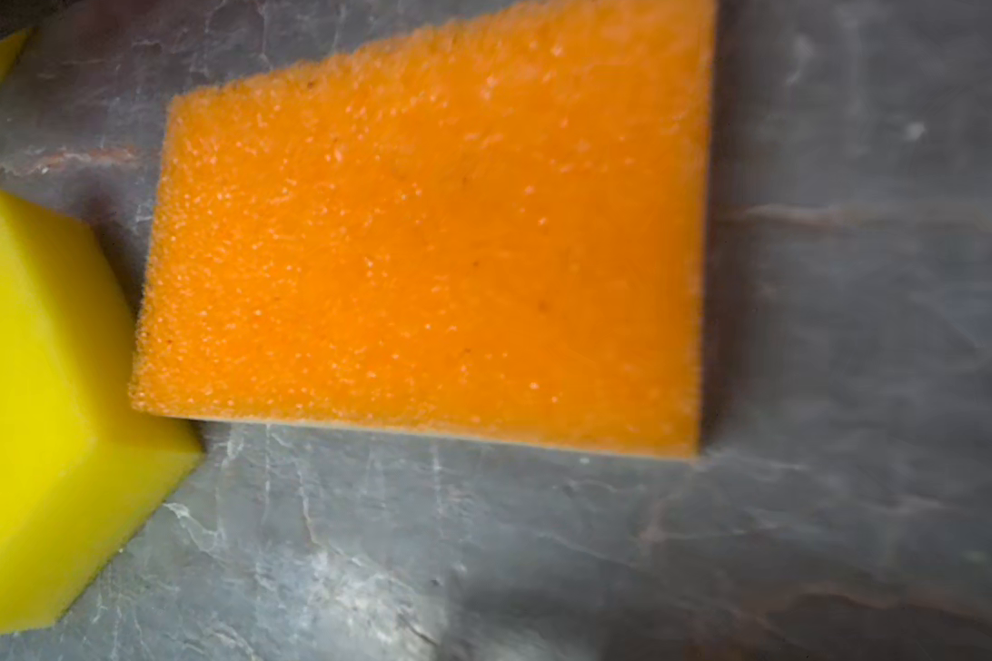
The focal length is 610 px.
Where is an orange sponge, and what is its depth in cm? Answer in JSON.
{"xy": [431, 241], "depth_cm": 10.7}
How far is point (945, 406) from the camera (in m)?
0.087
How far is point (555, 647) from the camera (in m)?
0.108
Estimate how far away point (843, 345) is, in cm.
9.4
